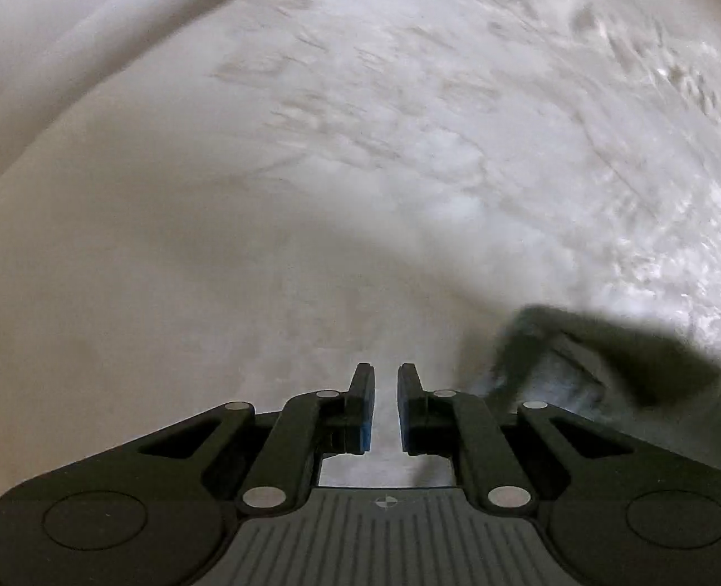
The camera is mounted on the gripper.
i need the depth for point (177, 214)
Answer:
~8.8 inches
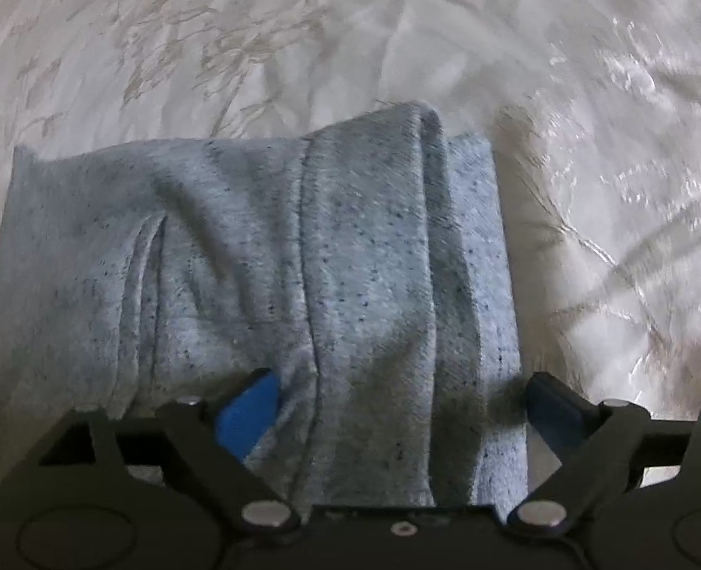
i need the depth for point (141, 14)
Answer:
~14.1 inches
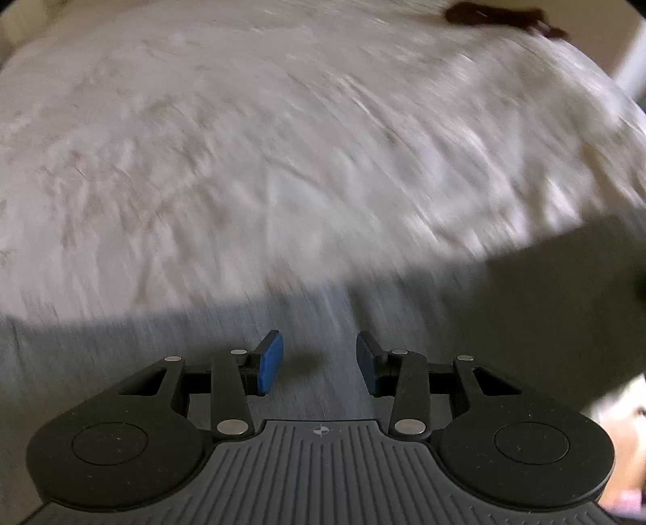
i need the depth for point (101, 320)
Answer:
~6.9 inches
